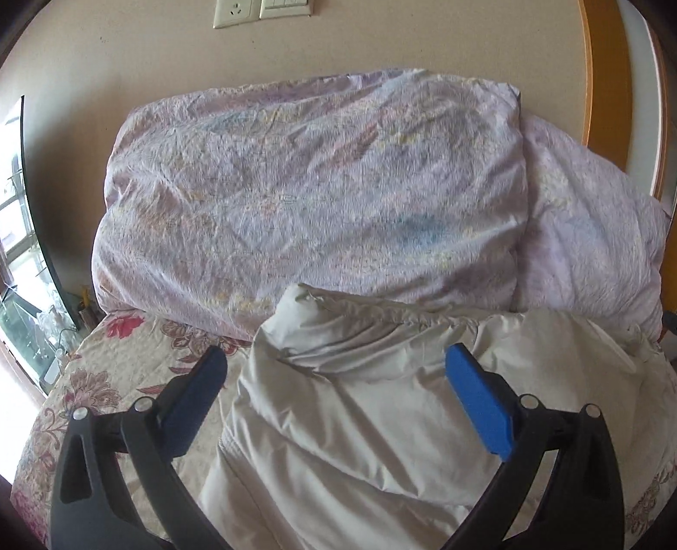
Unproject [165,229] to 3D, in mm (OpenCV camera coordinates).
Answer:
(-214, -56, 273)

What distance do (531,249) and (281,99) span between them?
0.38 m

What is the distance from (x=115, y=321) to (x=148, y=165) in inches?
9.04

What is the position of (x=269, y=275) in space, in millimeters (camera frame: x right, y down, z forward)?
(-73, 0, 274)

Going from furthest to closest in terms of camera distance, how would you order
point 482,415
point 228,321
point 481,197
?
point 228,321
point 481,197
point 482,415

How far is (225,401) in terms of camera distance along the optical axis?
226mm

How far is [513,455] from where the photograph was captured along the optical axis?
0.142 ft

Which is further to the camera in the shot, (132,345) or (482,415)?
(132,345)

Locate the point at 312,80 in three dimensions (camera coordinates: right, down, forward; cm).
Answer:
(-3.4, -25.2, 27.5)

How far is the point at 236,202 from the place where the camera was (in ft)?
0.92

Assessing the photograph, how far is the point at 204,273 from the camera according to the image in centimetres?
26.9

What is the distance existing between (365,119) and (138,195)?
0.31m

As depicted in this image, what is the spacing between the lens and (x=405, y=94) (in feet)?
0.80

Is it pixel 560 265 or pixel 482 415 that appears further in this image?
pixel 560 265

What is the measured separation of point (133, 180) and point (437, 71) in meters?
0.47

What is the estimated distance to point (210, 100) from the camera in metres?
0.27

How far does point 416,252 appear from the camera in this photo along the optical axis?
25.9cm

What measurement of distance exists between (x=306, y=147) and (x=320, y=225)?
0.275 ft

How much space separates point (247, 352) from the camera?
279 mm

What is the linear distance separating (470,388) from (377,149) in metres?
0.23

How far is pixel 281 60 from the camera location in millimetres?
294

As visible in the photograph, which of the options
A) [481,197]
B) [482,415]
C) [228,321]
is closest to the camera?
[482,415]

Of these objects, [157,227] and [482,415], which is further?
[157,227]
